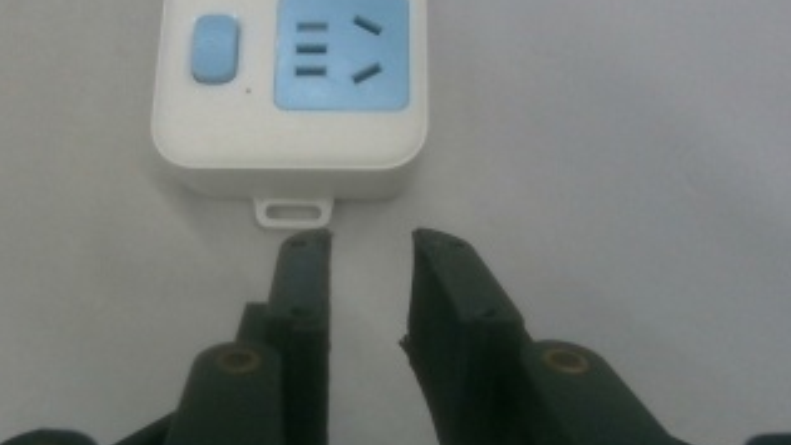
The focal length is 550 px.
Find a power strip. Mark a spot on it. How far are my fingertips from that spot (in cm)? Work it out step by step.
Where the fingertips would meet: at (366, 267), depth ≈ 11.2 cm
Power strip: at (292, 84), depth ≈ 13.9 cm
Ahead = object depth − fingertip depth = 13.9 − 11.2 = 2.7 cm
Right of the fingertips ≈ -1.7 cm
Down from the fingertips ≈ -4.5 cm
Distance = √(ahead² + right² + down²) = √(2.7² + (-1.7)² + (-4.5)²) = 5.5 cm
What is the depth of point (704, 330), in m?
0.150
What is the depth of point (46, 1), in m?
0.180
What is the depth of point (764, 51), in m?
0.167
